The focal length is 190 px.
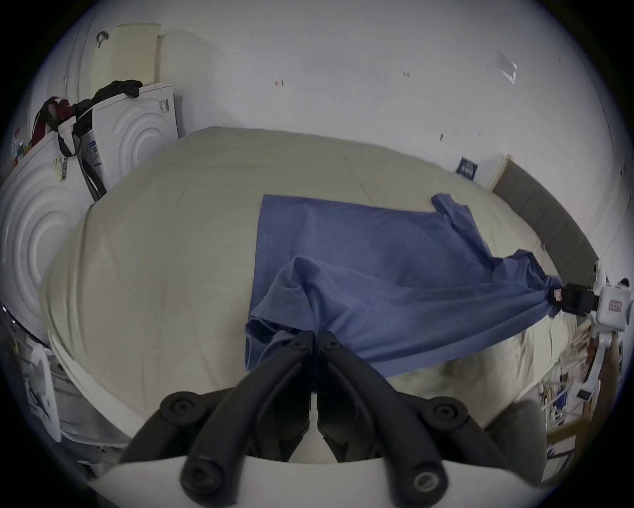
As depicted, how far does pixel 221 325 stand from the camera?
0.641 feet

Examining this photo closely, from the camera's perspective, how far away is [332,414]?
0.07 meters

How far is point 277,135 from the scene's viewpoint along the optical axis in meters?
0.73

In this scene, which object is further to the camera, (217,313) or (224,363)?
(217,313)

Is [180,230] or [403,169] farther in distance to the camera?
[403,169]

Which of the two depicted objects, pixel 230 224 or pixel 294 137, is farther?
pixel 294 137

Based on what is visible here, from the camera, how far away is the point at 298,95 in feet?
2.45

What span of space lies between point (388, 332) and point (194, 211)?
38.6 cm

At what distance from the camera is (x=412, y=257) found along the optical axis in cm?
30.3

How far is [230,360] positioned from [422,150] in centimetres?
129.9

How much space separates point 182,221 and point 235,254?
0.15 meters

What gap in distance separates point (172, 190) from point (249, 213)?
24.4 cm

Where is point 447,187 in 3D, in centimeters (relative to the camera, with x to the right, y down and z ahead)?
(55.6, -28.8, 64.2)

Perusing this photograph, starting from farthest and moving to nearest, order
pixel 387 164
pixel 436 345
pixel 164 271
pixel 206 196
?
pixel 387 164, pixel 206 196, pixel 164 271, pixel 436 345

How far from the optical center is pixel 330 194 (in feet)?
1.34

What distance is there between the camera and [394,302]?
0.23 m

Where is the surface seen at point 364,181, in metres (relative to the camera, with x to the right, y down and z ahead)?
(0.133, -0.207, 0.492)

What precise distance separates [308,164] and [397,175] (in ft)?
1.04

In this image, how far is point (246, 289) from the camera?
0.23 metres

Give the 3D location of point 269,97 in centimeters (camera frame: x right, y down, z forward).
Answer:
(-25.6, -84.3, 74.8)

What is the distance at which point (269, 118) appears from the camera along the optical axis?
2.760 ft

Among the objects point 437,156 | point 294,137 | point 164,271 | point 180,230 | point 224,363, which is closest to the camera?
point 224,363

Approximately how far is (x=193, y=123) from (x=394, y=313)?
1379 millimetres
